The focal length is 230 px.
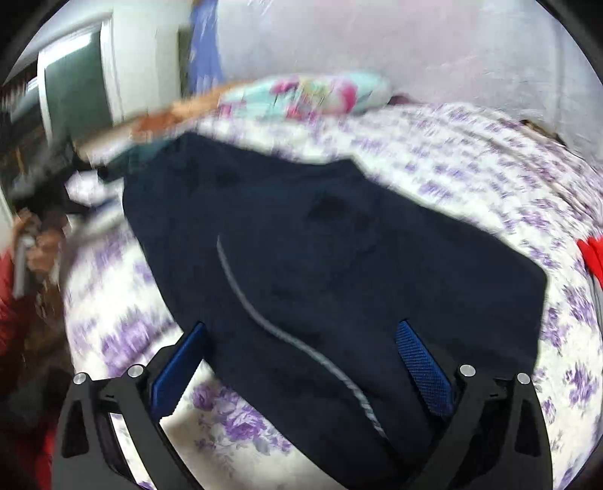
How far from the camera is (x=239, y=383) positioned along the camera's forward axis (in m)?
0.102

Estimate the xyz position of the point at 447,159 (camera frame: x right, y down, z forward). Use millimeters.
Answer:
(267, -181, 341)

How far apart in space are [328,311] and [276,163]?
8.27 inches

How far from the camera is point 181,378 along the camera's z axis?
0.075 meters

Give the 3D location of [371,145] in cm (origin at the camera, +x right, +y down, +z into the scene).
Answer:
(12.5, -20.4, 37.7)

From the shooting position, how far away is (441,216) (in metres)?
0.174

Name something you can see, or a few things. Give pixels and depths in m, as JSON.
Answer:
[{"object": "navy pants", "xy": [320, 264], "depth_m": 0.154}, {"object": "floral bedsheet", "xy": [490, 181], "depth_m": 0.285}]

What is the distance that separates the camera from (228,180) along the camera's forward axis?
0.828 ft

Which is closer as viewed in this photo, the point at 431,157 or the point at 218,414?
the point at 218,414

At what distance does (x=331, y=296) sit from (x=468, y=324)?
0.091m

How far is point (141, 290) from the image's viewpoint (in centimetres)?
16.1

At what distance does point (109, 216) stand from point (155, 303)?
0.669ft

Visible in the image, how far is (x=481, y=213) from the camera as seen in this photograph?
0.703ft

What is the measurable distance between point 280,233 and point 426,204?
6.48 inches

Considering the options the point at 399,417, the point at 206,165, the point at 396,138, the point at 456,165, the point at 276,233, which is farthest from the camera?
the point at 396,138

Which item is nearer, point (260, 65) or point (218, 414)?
point (218, 414)

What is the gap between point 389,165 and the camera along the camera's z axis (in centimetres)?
30.7

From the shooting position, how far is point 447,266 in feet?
0.469
